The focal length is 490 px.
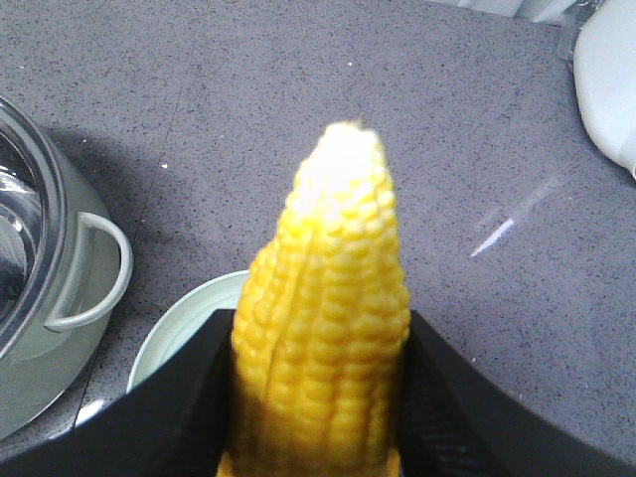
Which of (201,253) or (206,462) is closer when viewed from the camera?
(206,462)

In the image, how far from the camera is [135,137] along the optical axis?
0.463 metres

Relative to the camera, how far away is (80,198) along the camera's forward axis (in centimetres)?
31.9

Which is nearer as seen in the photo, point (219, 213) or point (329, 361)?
point (329, 361)

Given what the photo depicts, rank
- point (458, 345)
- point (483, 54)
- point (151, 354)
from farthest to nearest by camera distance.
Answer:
point (483, 54) > point (458, 345) > point (151, 354)

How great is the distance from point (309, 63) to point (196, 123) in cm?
14.0

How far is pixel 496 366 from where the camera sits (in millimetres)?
412

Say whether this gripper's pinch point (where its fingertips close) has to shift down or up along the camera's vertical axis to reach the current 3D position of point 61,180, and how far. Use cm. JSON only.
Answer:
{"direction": "up", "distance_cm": 5.7}

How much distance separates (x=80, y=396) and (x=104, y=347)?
0.038 meters

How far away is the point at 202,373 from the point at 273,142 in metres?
0.407

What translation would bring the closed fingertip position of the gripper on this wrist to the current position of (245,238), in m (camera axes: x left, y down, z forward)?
(0.063, -0.017, 0.315)

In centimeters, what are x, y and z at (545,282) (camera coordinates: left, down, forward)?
(-20.5, 5.3, 44.3)

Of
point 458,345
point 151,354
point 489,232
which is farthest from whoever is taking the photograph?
point 489,232

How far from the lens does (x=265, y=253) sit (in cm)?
10.3

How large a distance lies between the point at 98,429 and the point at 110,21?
21.24 inches

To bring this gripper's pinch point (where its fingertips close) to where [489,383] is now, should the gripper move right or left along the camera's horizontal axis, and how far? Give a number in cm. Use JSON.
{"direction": "right", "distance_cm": 3.0}

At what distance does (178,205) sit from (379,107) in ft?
0.738

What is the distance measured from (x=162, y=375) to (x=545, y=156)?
49.5 centimetres

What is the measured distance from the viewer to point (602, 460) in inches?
2.44

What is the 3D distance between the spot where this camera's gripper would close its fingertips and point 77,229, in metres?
0.241

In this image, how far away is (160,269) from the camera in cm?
41.9

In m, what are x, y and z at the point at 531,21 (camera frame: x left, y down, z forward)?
(-0.253, -0.239, 0.581)

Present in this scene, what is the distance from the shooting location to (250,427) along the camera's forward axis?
9.6cm

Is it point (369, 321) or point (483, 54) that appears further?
point (483, 54)

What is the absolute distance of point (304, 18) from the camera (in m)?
0.546

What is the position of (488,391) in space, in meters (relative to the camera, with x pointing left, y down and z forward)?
(-0.028, 0.028, 0.082)

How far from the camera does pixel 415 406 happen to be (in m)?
0.095
